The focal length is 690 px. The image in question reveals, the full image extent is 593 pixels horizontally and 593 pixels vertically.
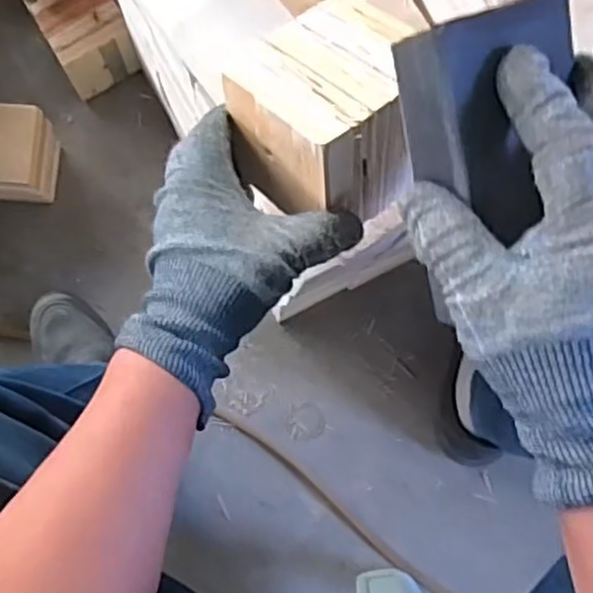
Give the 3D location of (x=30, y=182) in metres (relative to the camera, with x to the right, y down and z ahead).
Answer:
(-0.311, -0.132, 0.766)

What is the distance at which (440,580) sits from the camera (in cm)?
79.1

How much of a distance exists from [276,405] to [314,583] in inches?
8.27

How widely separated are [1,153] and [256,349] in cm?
37.7

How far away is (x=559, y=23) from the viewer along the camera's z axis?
34.3 cm

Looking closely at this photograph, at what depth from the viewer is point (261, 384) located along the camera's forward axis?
2.683ft

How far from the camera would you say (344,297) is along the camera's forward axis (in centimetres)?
83.0

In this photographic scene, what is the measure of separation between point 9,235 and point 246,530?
47.2 centimetres

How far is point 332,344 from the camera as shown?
83.1cm

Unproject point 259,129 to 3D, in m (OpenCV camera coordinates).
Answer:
(-0.024, -0.096, 0.409)

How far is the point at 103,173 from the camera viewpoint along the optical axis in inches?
33.86

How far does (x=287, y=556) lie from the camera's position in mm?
793

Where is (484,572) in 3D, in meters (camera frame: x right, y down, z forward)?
(0.203, 0.309, 0.784)

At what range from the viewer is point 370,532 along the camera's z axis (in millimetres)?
806

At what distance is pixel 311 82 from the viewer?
393 mm

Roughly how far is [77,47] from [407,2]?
15.92 inches

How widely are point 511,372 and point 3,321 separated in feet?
2.24
